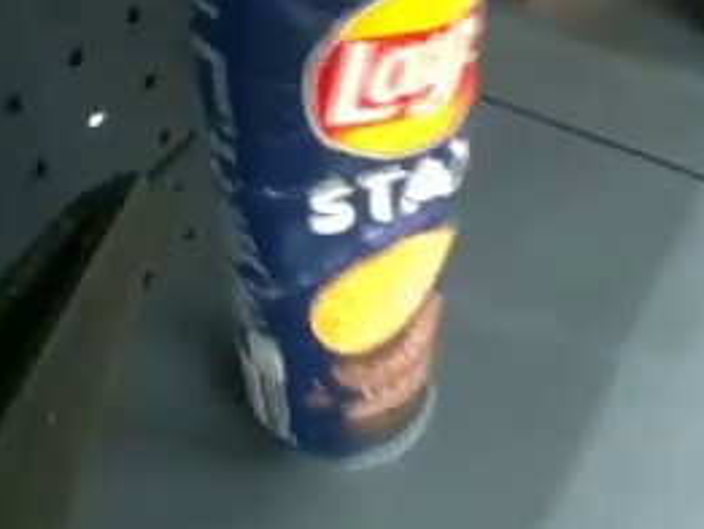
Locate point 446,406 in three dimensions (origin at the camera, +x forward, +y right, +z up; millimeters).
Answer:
(301, 32, -48)

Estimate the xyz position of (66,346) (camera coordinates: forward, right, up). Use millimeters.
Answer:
(96, -30, -9)

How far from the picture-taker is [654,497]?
0.919ft

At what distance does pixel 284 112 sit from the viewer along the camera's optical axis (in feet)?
0.614

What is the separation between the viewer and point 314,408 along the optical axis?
0.271 metres

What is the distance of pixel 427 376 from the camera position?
0.940 feet

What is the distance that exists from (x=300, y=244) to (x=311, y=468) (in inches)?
4.02

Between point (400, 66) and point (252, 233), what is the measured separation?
0.062 meters

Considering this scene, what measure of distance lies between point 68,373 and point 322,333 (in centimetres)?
14.7

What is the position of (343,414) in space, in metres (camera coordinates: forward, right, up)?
(0.273, -0.002, -0.046)

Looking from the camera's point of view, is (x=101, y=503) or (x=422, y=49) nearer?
(x=422, y=49)

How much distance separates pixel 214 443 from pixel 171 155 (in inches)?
3.89

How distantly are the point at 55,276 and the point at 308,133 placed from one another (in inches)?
3.75

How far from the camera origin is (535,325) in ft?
1.048

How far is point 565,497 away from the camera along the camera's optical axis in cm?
28.1

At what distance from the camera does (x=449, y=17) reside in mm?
180

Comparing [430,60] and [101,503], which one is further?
[101,503]

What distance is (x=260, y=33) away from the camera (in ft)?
0.570

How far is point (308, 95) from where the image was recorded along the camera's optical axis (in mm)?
183

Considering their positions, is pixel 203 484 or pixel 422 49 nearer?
pixel 422 49

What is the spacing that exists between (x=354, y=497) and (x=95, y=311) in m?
0.192
